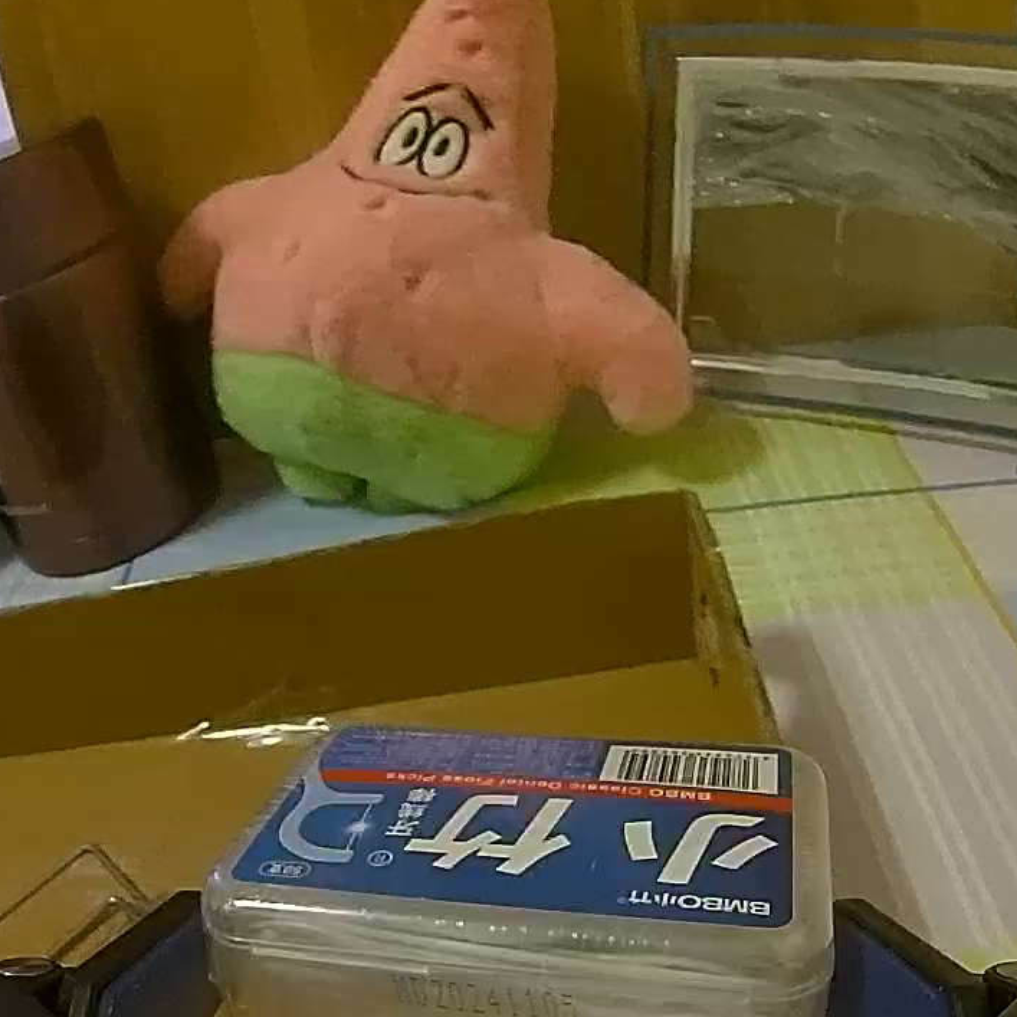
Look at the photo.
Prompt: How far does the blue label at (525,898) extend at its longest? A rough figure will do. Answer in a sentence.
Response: I'd say 63 mm.

